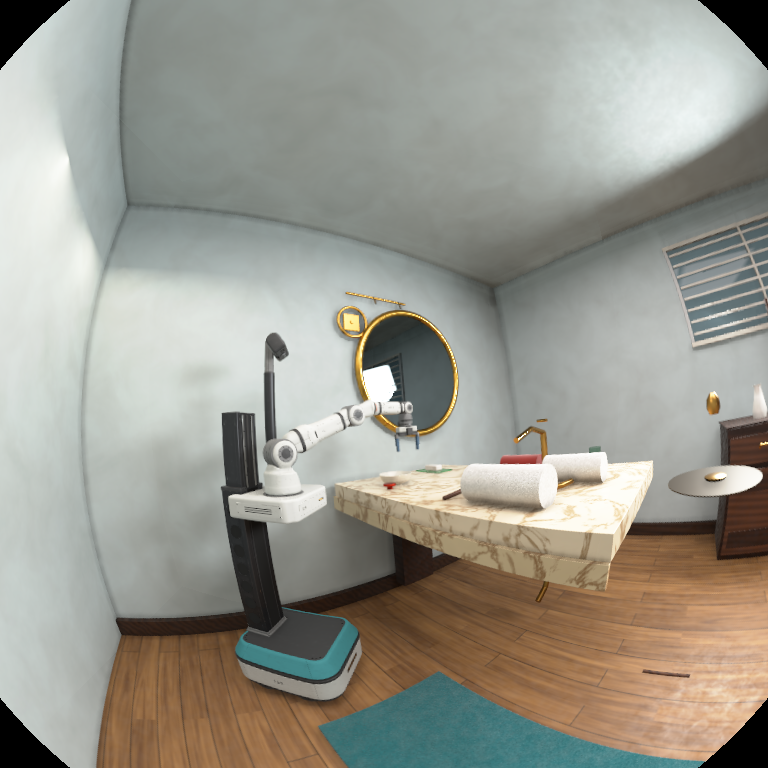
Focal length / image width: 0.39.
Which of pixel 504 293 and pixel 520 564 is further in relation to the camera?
pixel 504 293

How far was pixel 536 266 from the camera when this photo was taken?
8.815 ft

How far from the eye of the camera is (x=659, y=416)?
1.702m

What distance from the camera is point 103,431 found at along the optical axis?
3.551 feet

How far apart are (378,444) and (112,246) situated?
2261mm

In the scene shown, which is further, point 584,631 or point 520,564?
point 584,631

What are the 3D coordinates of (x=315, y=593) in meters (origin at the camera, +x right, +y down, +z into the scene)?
(-0.441, 1.348, 1.562)

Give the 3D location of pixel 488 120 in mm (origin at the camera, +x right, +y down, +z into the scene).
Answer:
(556, -1402, 1084)

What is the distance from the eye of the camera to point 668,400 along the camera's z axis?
163.8 centimetres

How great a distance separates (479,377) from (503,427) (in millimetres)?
597

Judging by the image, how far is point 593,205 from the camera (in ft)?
5.380

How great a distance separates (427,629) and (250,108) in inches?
114.15

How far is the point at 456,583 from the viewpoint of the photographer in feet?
5.900

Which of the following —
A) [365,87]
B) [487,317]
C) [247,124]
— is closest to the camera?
[365,87]

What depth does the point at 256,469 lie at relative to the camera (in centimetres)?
117.4

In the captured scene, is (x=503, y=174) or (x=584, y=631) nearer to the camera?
(x=584, y=631)

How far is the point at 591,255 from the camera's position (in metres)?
2.185

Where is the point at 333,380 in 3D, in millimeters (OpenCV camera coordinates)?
(-328, -23, 1921)

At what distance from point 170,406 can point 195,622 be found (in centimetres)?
127.5

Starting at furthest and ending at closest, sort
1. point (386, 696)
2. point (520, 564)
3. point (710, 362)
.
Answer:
point (710, 362)
point (386, 696)
point (520, 564)

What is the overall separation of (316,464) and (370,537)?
649mm

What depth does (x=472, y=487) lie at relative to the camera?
3.374 feet

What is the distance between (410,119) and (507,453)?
2.927m
